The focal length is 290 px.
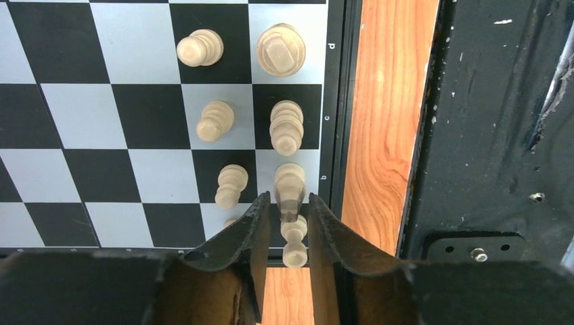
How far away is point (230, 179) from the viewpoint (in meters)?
0.158

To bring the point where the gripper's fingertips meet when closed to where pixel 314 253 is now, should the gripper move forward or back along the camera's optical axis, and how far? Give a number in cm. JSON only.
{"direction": "back", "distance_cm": 2.3}

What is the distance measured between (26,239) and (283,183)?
7.04 inches

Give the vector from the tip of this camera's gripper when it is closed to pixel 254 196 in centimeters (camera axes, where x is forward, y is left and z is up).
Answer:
(2.6, 2.1, -0.1)

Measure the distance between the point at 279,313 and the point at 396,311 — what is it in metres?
0.239

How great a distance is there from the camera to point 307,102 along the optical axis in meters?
0.151

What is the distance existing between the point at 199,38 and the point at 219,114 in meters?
0.035

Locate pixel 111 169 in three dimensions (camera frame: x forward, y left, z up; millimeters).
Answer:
(167, 104, -2)

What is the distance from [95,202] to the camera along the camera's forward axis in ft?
0.580

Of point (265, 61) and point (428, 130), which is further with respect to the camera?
point (428, 130)

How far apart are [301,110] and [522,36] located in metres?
0.127

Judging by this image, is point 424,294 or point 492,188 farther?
point 492,188

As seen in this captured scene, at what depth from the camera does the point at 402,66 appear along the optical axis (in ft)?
0.533

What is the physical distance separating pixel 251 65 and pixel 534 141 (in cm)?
17.7

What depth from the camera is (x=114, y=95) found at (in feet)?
0.485

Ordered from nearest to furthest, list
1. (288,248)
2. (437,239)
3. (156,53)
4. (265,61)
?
(265,61)
(156,53)
(288,248)
(437,239)

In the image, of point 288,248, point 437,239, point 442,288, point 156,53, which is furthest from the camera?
point 437,239

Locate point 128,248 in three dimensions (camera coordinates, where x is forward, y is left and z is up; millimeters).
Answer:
(193, 109, -55)

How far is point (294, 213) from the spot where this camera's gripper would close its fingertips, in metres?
0.009

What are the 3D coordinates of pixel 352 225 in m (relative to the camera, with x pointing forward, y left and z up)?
(0.211, -0.044, -0.043)

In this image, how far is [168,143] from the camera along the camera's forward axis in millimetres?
160

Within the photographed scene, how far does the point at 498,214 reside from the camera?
204mm

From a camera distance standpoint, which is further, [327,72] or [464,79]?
[464,79]

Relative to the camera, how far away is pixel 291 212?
0.471 ft

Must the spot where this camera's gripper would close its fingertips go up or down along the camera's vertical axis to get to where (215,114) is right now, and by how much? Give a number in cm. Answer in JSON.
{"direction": "up", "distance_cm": 4.2}

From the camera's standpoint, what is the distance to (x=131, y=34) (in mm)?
135
